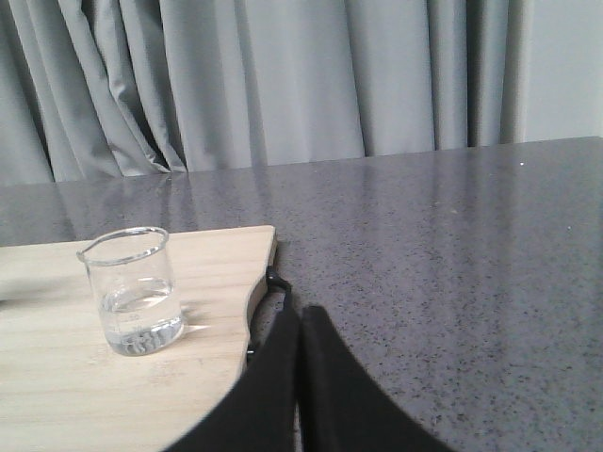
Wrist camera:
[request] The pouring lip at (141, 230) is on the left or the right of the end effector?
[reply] Left, that's it.
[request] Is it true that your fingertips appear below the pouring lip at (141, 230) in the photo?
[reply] Yes.
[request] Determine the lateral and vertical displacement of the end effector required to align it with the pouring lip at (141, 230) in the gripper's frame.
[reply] Move the gripper 9.8cm left and 3.7cm down.
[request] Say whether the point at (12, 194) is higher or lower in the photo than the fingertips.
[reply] In the photo, the point at (12, 194) appears higher than the fingertips.
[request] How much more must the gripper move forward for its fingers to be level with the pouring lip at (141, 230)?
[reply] The pouring lip at (141, 230) is 16.5cm ahead.
